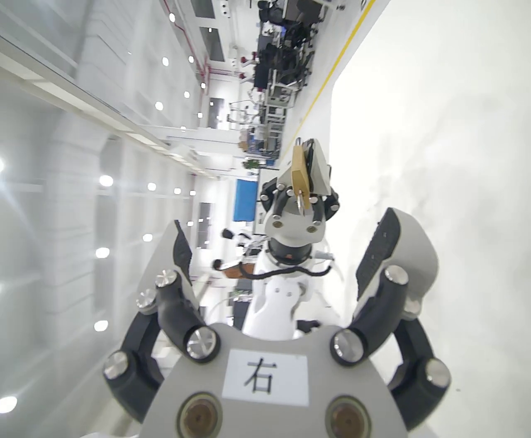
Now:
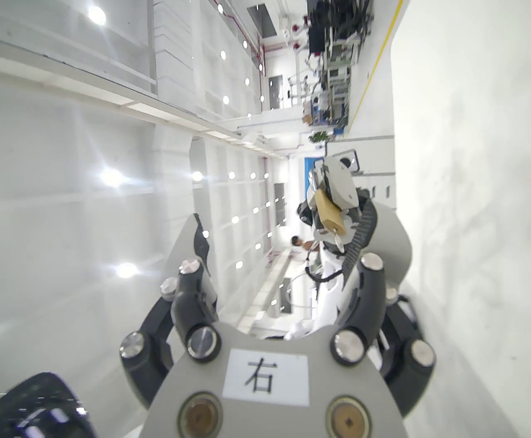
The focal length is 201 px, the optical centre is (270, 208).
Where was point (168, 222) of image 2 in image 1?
[57, 231]
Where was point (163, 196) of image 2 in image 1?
[56, 198]
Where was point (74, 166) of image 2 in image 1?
out of view
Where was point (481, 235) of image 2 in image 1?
hidden
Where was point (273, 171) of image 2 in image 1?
[201, 189]
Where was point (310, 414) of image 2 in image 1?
on the gripper
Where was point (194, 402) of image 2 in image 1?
on the gripper
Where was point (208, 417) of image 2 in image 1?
on the gripper
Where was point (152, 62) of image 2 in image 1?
[79, 43]
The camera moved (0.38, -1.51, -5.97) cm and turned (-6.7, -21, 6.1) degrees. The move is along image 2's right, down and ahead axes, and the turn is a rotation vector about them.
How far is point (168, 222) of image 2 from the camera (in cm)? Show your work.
Match in image 1: (57, 231)
Lens distortion: too large to triangulate
Depth ≈ 397.5 cm
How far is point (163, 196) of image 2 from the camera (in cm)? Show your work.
Match in image 1: (56, 198)
Lens distortion: too large to triangulate
Depth ≈ 388.4 cm
